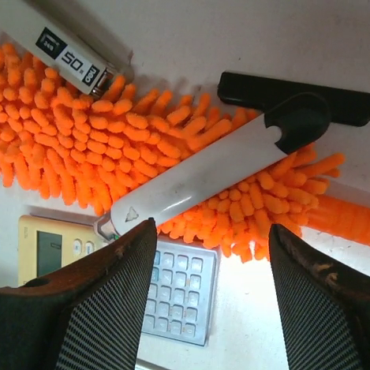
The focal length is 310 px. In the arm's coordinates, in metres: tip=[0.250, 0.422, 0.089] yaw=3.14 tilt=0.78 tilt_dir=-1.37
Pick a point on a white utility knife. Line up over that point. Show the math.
White utility knife: pixel (201, 169)
Where the gripper would land: (226, 214)
Offset right in the image ≈ -0.014 m
Offset up in the image ≈ 0.027 m
Image right, in the arm's axes = (cos(yaw), sin(yaw)) = (cos(3.14), sin(3.14)) = (-1.000, 0.002)
Image up, in the arm's axes = (-sin(yaw), cos(yaw)) = (-0.002, -1.000)
Move = offset right × image right + offset up × image up = -0.014 × (-1.000, 0.002) + 0.027 × (-0.002, -1.000) = (0.014, -0.027) m
Goal = tip + move = (0.250, 0.422) + (0.014, -0.027) = (0.264, 0.395) m
Distance to move = √(0.014² + (-0.027)²) = 0.030 m
Lined up to begin with (within 0.02 m)? 0.030 ≥ 0.02, so no
